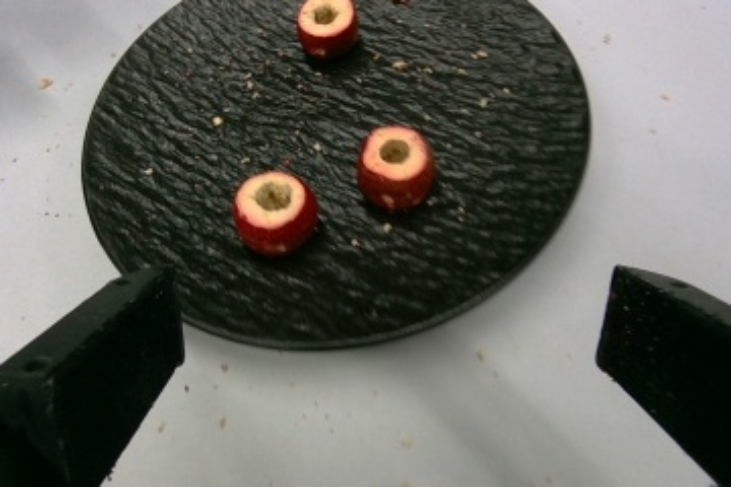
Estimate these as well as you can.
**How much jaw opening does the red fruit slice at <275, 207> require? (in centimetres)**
approximately 2.9 cm

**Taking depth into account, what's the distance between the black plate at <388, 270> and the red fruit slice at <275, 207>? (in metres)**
approximately 0.047 m

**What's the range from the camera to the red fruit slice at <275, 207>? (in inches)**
approximately 6.3 in

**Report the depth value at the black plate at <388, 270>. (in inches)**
approximately 6.1 in

